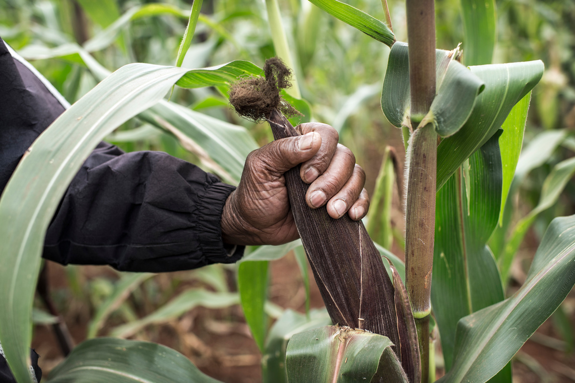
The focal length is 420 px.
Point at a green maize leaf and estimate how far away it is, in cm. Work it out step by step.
Location: (465, 244)
Edges: (446, 370), (495, 134)
Size in pixels = √((495 - 446)² + (370 - 134)²) = 241 px
Physical size ≈ 19.4 cm
Depth = focal length × physical size / size in pixels = 420 × 19.4 / 241 = 33.8 cm
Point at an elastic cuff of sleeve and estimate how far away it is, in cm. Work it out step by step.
Location: (214, 226)
Edges: (211, 184), (219, 262)
Size in pixels = √((219 - 211)² + (262 - 184)²) = 78 px
Physical size ≈ 6.4 cm
Depth = focal length × physical size / size in pixels = 420 × 6.4 / 78 = 34.5 cm
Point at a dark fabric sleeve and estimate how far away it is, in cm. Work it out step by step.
Location: (140, 214)
Edges: (55, 215), (219, 214)
Size in pixels = √((219 - 55)² + (215 - 214)²) = 164 px
Physical size ≈ 13.4 cm
Depth = focal length × physical size / size in pixels = 420 × 13.4 / 164 = 34.3 cm
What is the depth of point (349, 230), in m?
0.265
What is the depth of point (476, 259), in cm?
34.9
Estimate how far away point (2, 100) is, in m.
0.335
